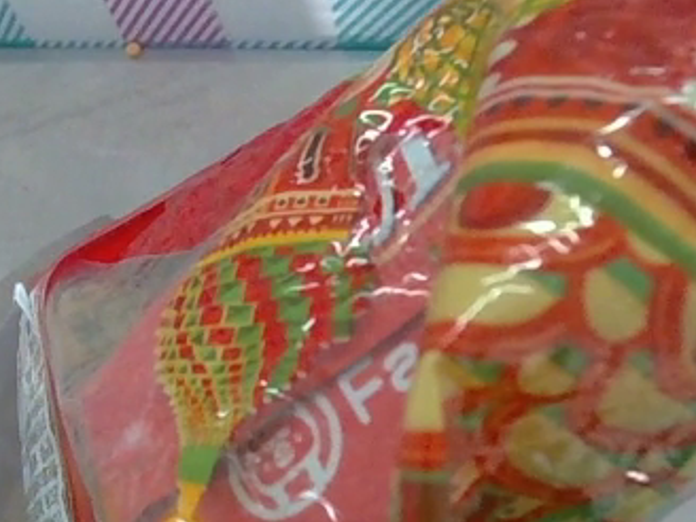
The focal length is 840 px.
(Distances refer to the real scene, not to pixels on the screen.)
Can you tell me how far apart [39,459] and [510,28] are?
0.086m

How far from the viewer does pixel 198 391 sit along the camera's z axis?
6.7 cm

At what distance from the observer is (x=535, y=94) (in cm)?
6.5

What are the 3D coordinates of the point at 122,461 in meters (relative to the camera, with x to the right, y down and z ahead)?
(-0.019, 0.017, 0.068)

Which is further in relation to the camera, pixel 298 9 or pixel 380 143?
pixel 298 9

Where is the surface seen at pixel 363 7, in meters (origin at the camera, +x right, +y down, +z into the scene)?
(0.009, -0.172, 0.591)

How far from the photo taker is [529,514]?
61 millimetres

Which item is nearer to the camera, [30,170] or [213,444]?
[213,444]

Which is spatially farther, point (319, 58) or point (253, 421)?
point (319, 58)

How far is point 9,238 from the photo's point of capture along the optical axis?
57.4 centimetres

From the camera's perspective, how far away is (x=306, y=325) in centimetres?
6.5

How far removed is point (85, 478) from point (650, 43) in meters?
0.058

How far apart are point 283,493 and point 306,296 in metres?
0.016

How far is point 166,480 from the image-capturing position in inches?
2.48

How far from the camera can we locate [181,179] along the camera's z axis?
1.882ft

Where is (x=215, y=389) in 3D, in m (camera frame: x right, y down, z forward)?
(-0.011, 0.010, 0.066)

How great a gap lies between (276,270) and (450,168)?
0.016 metres

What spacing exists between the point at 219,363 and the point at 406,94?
0.029m

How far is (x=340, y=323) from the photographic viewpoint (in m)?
0.064

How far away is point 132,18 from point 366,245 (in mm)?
624

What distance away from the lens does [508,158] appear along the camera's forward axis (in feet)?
0.206
